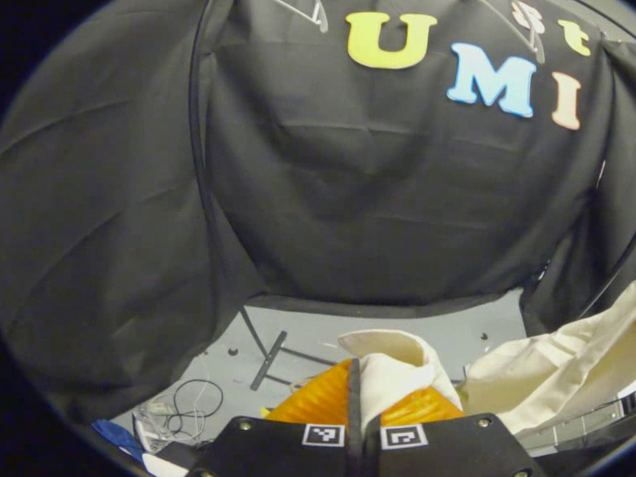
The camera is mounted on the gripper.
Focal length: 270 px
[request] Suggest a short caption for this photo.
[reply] Gripper holding cream fabric before a black curtain
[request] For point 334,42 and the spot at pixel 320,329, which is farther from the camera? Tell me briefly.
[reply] The spot at pixel 320,329 is the farther one.
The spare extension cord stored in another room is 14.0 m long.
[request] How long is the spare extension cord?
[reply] 14.0 m
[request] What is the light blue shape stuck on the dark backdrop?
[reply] A letter M
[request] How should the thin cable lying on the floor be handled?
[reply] Coil it loosely, without sharp bends
